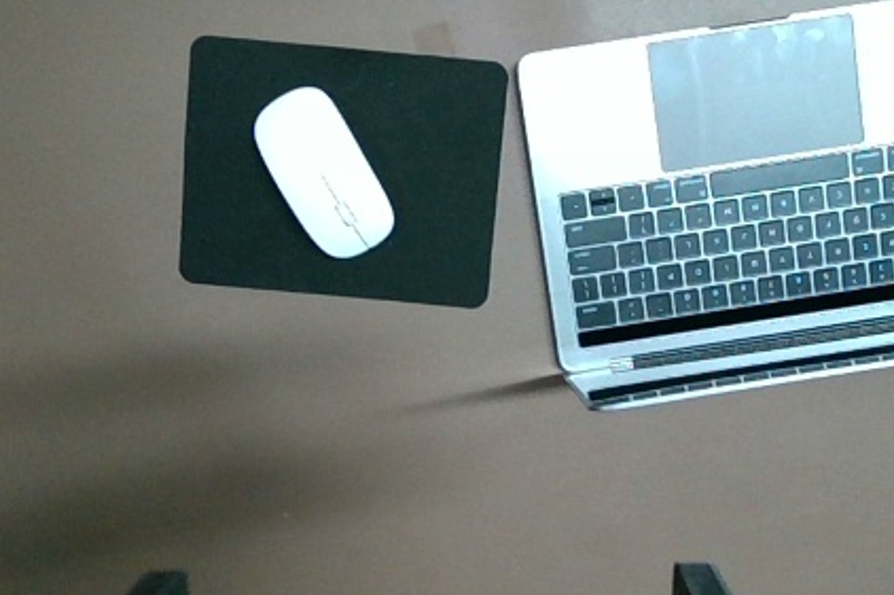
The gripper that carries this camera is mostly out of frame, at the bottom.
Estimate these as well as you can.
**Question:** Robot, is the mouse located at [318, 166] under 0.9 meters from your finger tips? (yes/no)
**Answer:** Yes.

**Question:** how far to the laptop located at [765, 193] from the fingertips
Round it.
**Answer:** About 44 centimeters.

